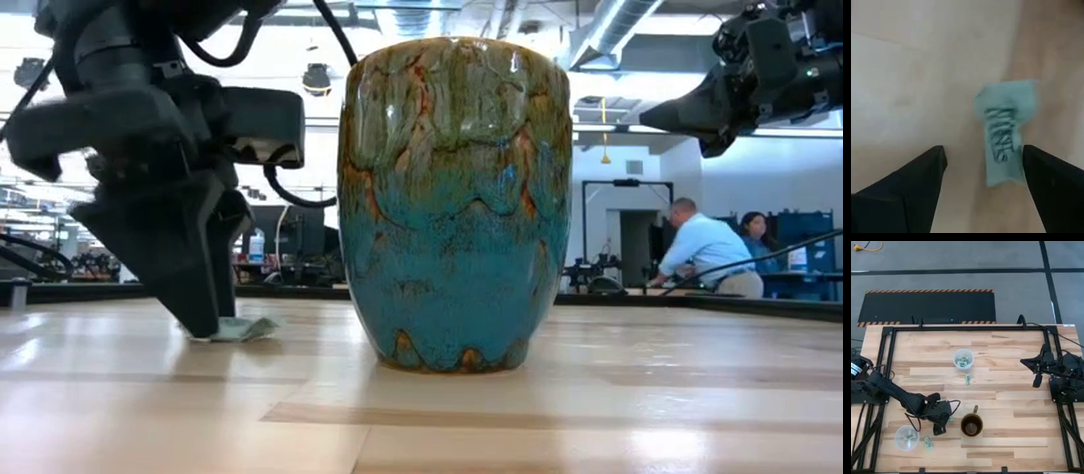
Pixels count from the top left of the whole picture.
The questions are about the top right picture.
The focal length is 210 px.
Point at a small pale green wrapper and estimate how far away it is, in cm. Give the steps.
Position in the image: (1005, 132)
Opposite edges: (1004, 82), (1012, 181)
Span in the image = sqrt((1012 - 1004)^2 + (181 - 82)^2) = 99 px
Real span: about 4.9 cm
Distance from the camera = focal length * real span / span in the image = 210 * 4.9 / 99 = 10.4 cm
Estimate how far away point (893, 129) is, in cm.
10.3
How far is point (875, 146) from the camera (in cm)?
10.2
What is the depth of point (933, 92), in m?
0.10
